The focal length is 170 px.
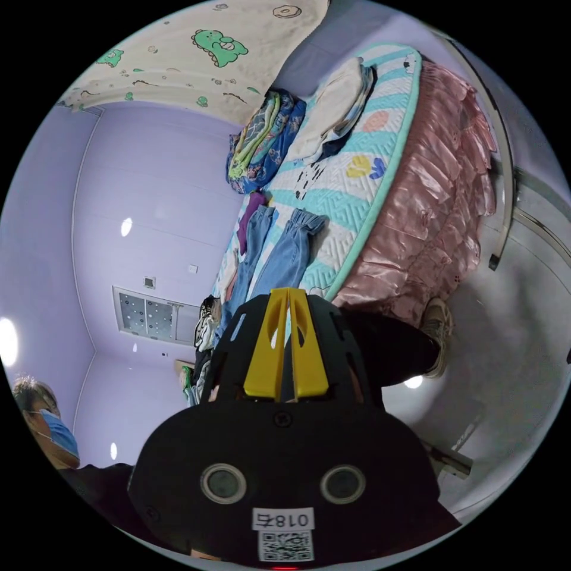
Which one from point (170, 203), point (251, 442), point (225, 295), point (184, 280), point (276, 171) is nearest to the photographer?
point (251, 442)

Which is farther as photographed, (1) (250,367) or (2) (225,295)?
(2) (225,295)

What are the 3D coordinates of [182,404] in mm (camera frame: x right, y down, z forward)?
(-2062, 2283, 2583)

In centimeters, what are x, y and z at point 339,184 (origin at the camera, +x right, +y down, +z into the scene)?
(12.5, -24.4, 33.0)

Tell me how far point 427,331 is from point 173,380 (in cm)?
419.6

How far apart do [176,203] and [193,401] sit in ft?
6.955

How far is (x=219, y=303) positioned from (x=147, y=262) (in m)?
1.461

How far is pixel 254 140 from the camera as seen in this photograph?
0.776m

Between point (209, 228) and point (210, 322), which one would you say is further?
point (209, 228)

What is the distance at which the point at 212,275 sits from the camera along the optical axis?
229.2 cm

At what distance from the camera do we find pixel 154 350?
268.3 cm

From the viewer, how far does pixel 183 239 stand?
190.0 centimetres

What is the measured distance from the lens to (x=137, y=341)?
2.461 m

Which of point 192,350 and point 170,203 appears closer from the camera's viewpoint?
point 170,203

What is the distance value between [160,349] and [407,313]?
380.9 cm

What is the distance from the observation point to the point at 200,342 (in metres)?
1.333

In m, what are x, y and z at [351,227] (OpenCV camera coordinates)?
(0.139, -0.133, 0.321)

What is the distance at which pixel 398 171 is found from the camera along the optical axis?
0.248m

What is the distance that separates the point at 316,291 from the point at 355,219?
178 mm

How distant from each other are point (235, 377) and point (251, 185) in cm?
135.2

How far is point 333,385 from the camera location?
0.061 m

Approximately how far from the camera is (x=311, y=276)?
15.13 inches

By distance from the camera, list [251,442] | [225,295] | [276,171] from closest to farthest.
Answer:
[251,442], [276,171], [225,295]
